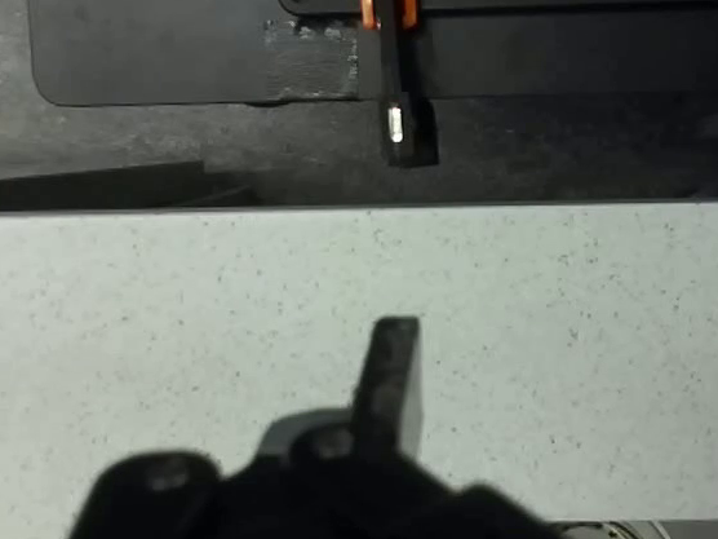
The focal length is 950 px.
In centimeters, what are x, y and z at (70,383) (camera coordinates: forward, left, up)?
(48.2, 13.6, -5.4)

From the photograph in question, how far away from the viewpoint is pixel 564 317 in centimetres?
43.6

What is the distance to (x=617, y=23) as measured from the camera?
1.599 ft

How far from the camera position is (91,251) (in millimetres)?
471

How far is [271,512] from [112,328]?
37.4 cm

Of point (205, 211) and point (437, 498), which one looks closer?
point (437, 498)

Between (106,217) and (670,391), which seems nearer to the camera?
(670,391)

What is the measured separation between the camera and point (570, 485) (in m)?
0.446

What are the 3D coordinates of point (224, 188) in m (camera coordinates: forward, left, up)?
(1.399, 0.190, 0.118)

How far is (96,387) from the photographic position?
480mm

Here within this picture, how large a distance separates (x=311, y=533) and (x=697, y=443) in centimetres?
36.1

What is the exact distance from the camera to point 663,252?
424 millimetres

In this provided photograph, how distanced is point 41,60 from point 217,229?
165 mm

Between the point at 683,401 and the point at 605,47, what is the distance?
0.191 m

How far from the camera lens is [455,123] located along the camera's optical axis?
1.322m

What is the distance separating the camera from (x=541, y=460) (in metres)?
0.447

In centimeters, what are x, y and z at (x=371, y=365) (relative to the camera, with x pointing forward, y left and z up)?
(13.9, -0.2, -1.4)

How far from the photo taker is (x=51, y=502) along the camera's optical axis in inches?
19.35

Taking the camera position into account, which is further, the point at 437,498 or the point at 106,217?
the point at 106,217

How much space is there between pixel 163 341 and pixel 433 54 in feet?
0.664

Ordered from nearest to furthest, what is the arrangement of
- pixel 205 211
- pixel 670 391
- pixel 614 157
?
pixel 670 391, pixel 205 211, pixel 614 157

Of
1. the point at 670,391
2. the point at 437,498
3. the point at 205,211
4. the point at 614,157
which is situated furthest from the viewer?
the point at 614,157

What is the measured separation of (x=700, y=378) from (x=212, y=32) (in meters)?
0.314
